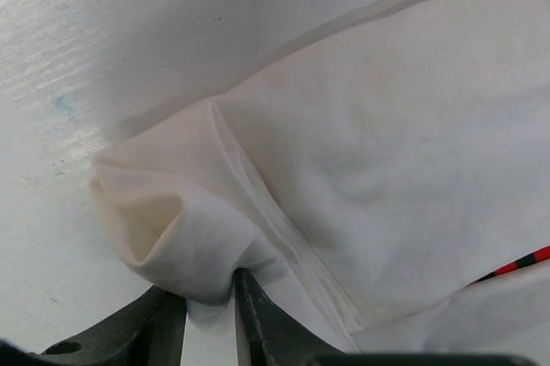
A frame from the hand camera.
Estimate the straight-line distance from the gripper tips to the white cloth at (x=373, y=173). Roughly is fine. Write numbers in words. Sixty-eight millimetres.
